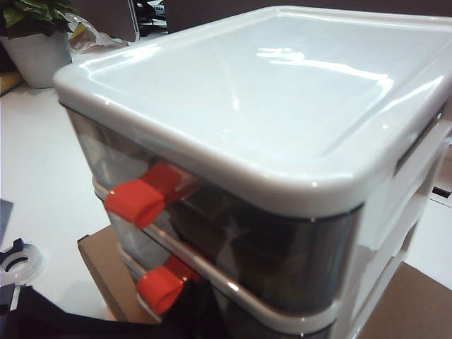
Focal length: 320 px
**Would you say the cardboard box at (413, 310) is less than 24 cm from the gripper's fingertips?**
yes

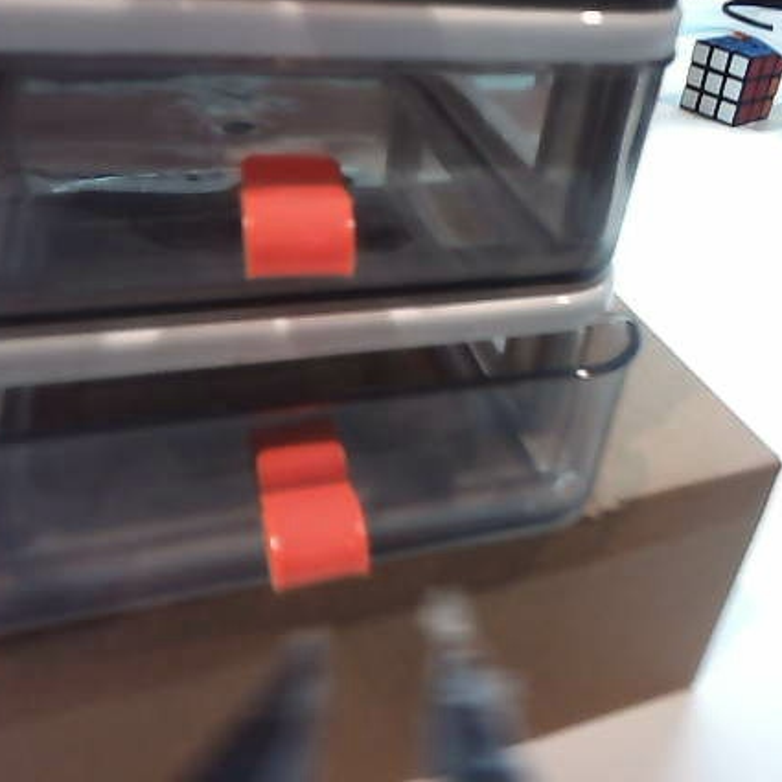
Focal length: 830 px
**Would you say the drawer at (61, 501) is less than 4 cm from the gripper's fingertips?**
no

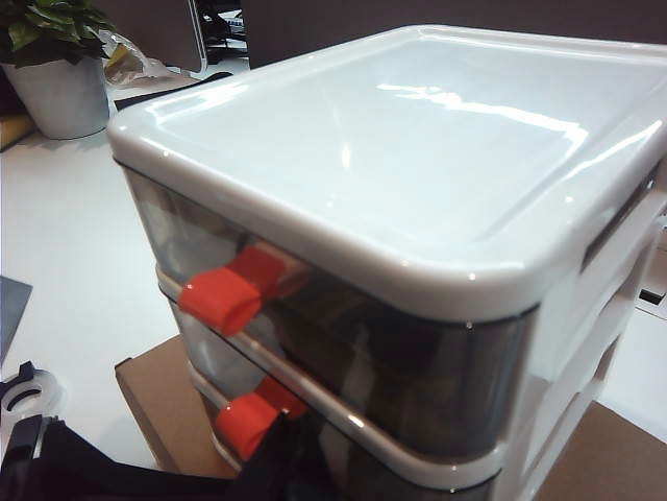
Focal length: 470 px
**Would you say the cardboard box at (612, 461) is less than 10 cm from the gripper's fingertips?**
no

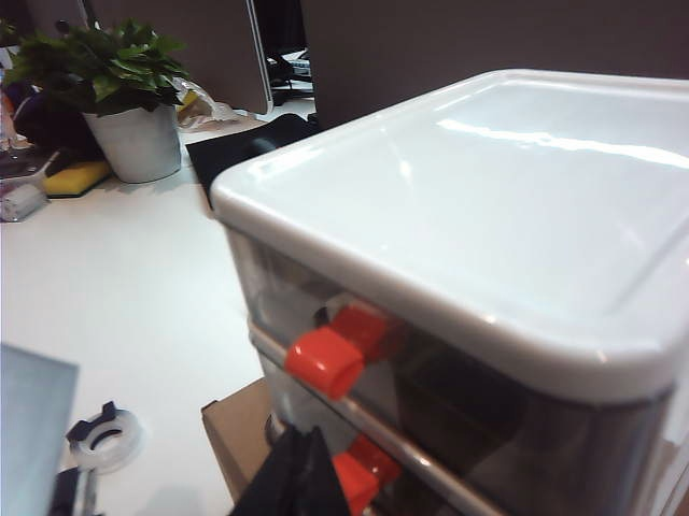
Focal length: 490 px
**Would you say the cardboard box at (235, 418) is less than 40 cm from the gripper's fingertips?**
yes

